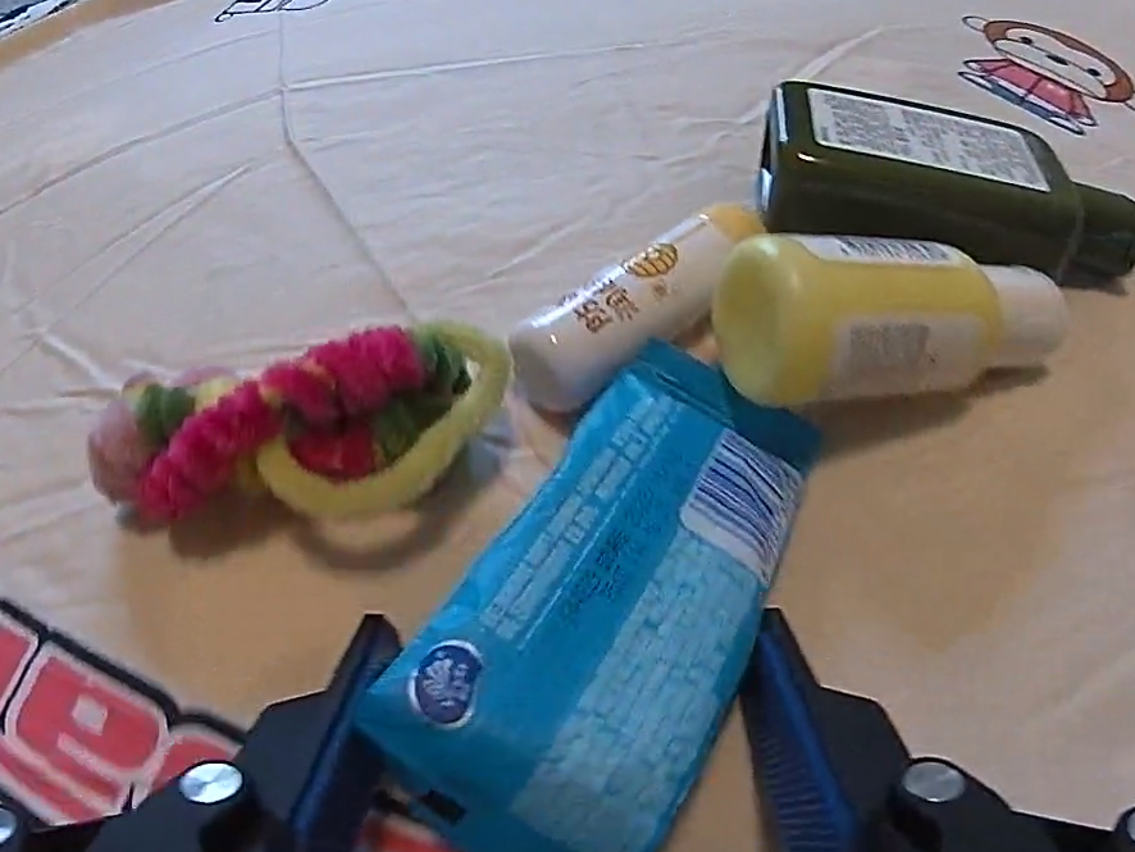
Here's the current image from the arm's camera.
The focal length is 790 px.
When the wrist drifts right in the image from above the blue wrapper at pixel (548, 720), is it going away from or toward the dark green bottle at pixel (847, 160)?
toward
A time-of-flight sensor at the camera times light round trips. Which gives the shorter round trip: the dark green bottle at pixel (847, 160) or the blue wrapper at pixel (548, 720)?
the blue wrapper
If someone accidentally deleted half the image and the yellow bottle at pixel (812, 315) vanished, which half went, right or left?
right
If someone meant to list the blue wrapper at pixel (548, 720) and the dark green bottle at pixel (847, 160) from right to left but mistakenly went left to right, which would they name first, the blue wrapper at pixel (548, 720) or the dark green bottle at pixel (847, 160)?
the blue wrapper
